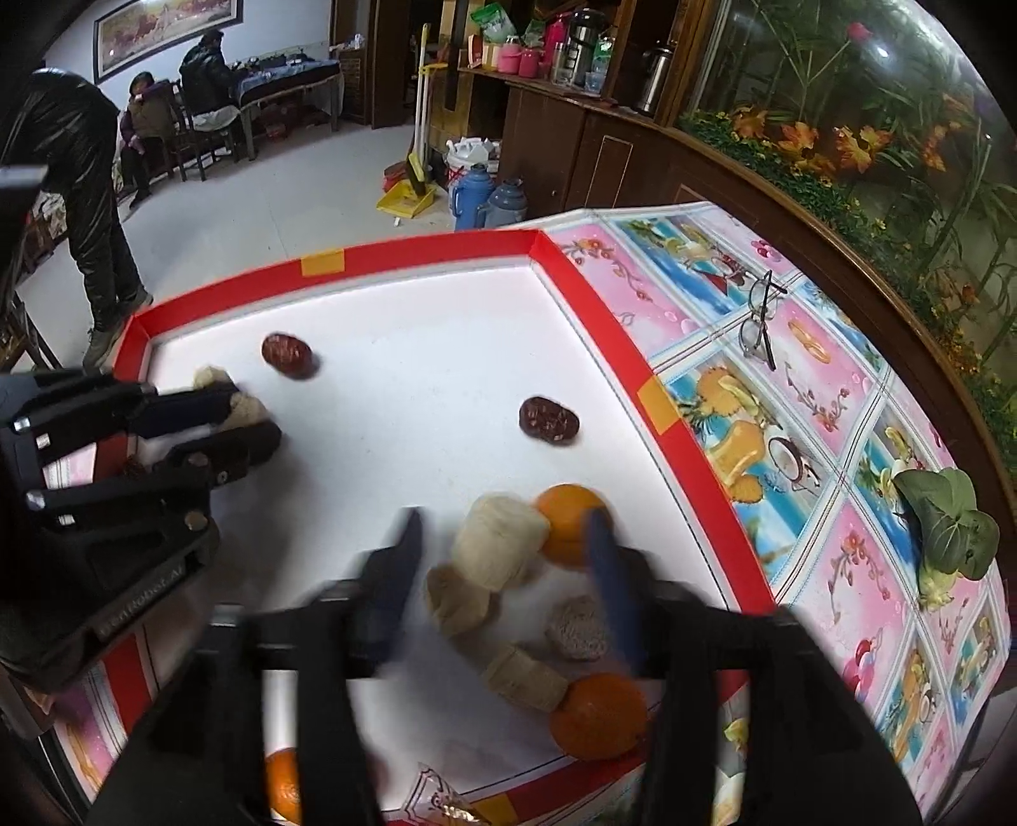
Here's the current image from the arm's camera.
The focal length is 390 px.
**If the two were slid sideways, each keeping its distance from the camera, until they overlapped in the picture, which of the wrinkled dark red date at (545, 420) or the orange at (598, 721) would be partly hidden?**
the wrinkled dark red date

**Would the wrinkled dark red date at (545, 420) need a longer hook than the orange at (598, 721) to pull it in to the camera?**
yes

